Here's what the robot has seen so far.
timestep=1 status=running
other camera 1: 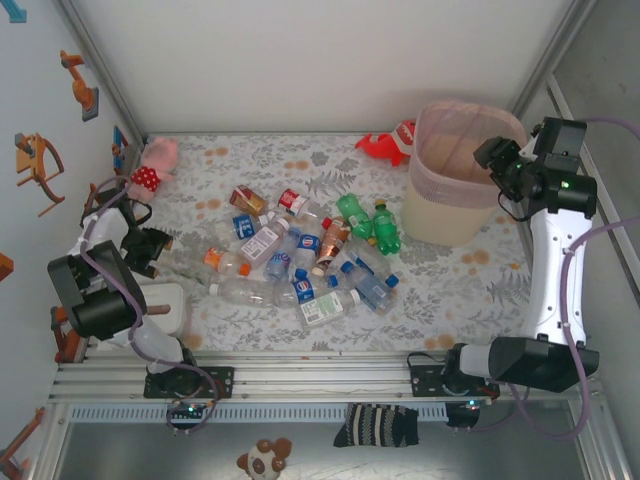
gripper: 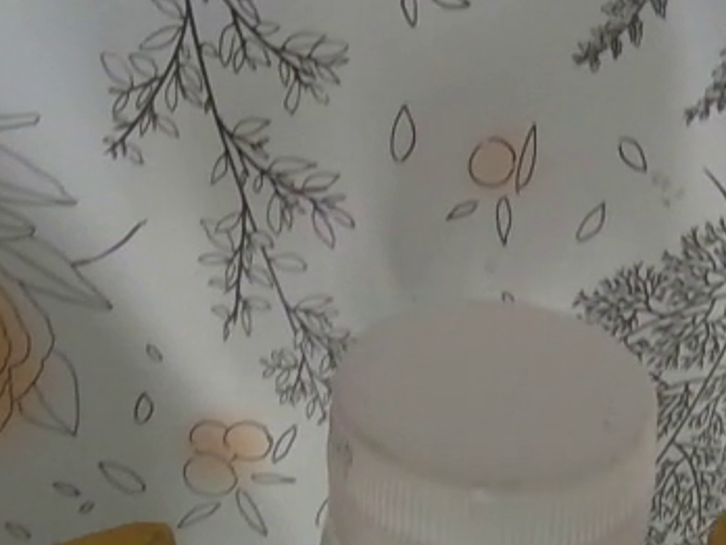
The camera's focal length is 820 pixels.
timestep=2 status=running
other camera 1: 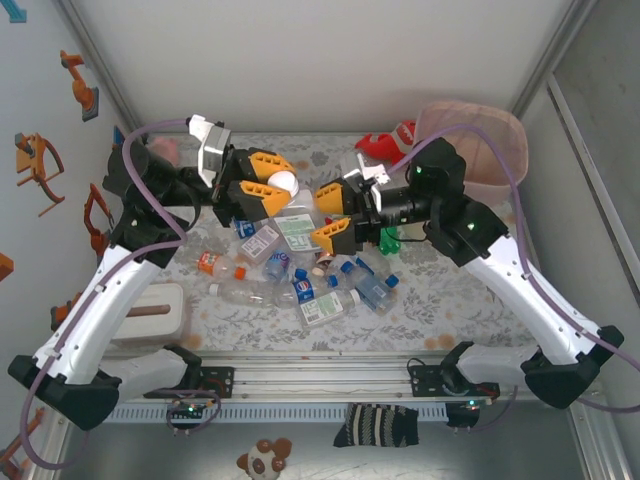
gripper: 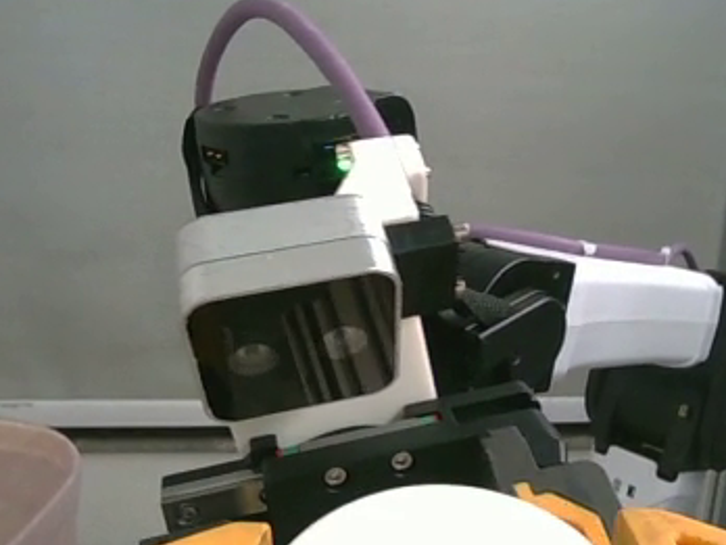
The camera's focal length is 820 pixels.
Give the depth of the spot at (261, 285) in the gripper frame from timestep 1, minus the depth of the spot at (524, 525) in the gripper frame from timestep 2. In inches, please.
1.8 inches

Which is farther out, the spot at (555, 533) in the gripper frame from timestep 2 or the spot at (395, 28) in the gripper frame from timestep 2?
the spot at (395, 28) in the gripper frame from timestep 2

